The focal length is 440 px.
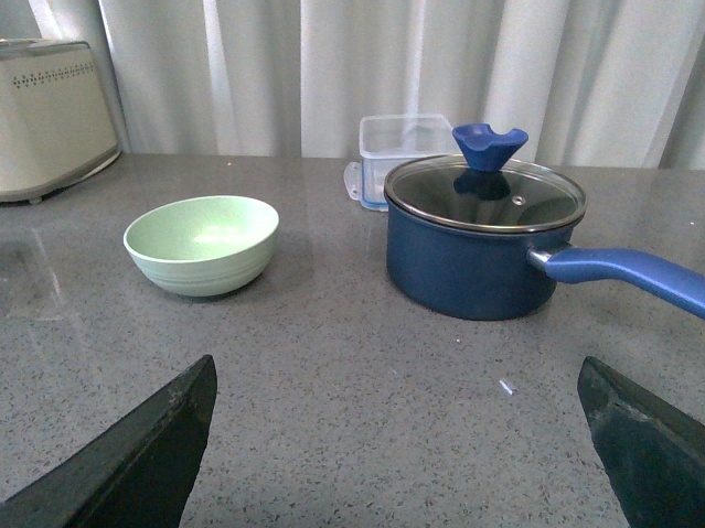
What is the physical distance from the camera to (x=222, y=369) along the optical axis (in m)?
0.320

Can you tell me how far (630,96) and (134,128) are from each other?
81.5 cm

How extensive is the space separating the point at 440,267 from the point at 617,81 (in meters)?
0.532

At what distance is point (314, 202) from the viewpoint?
59.1cm

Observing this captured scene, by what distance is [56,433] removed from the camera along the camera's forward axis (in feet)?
0.892

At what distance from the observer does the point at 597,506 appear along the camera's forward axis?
23.1 centimetres

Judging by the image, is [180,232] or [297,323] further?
[180,232]

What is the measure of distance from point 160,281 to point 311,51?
467 mm

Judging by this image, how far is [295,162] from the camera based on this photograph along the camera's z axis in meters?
0.731

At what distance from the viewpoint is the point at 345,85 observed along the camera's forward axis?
0.699m

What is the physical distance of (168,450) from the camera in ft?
0.255

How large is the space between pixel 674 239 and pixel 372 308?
15.05 inches

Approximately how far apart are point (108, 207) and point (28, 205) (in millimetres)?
112

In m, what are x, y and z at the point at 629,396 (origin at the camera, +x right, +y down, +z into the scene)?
(0.053, 0.026, 0.084)

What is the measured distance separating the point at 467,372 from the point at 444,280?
7.7 centimetres

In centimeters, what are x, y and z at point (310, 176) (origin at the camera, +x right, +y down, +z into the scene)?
(-6.4, -13.3, 67.4)

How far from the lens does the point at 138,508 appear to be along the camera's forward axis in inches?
2.76

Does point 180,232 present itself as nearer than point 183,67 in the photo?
Yes

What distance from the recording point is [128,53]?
0.691 m

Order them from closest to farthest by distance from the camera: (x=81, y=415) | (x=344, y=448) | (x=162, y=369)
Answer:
(x=344, y=448)
(x=81, y=415)
(x=162, y=369)

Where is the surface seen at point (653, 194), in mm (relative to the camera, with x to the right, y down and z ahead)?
(427, -99, 617)

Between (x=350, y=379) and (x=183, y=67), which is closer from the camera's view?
(x=350, y=379)

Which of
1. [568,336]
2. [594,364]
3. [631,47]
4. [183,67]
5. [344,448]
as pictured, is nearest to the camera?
[594,364]
